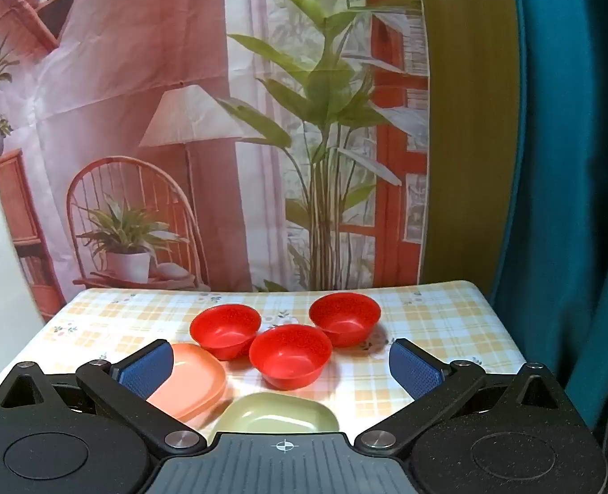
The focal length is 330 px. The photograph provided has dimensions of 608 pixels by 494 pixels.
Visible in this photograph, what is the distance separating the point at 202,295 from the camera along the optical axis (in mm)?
721

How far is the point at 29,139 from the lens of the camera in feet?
2.221

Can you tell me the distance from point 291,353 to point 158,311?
1.073 feet

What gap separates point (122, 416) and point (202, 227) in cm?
73.5

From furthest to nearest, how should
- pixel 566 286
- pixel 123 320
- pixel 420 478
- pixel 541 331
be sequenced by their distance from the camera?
pixel 123 320 > pixel 541 331 > pixel 566 286 > pixel 420 478

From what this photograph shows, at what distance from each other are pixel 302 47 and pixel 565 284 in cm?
61.9

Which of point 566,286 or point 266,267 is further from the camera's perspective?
point 266,267

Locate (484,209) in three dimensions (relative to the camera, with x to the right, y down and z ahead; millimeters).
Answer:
(437, -95, 723)

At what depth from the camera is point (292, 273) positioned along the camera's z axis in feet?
2.587

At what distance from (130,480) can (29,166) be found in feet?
3.479

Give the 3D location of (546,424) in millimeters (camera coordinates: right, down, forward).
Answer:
(53, 37, 50)

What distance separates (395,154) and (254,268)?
0.417 metres

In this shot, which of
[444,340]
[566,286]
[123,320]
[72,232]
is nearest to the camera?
[566,286]

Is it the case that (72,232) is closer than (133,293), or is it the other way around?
(133,293)

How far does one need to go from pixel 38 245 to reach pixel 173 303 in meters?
0.594

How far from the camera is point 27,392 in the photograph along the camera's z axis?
0.206 ft

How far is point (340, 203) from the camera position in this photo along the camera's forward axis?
0.702 meters

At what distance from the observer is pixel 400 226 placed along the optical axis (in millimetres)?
709

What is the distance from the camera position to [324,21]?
1.796 ft

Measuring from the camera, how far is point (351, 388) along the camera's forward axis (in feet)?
1.483

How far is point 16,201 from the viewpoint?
0.761 metres

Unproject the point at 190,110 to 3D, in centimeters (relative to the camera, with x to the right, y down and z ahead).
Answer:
(-23.8, -29.4, 64.1)
